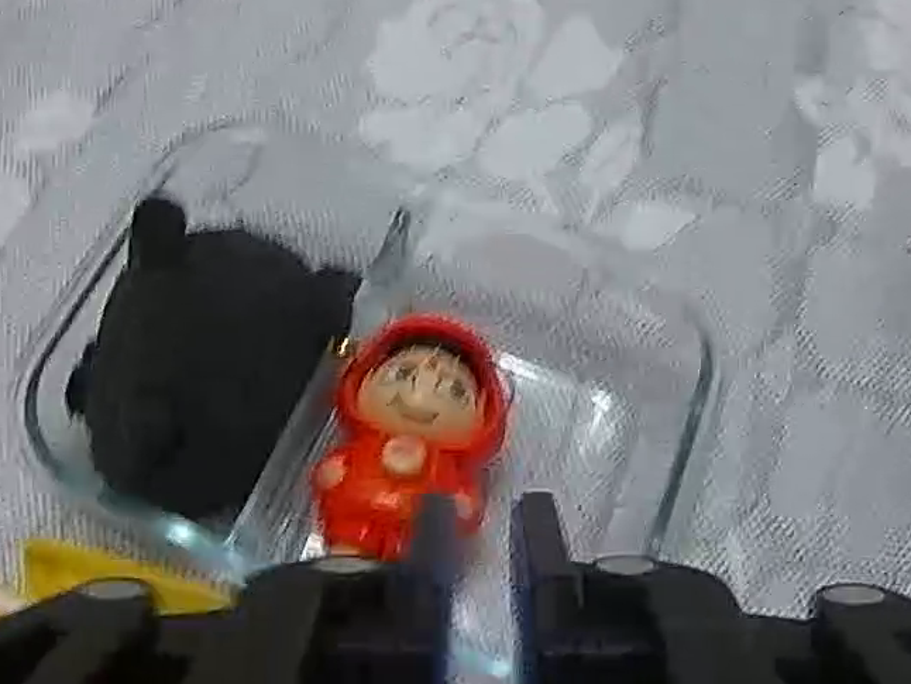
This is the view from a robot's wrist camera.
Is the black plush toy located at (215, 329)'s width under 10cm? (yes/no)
yes
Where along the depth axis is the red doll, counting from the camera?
29.9cm
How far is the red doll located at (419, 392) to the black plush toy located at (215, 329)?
6.1cm
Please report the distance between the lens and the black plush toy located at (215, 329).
28.3cm
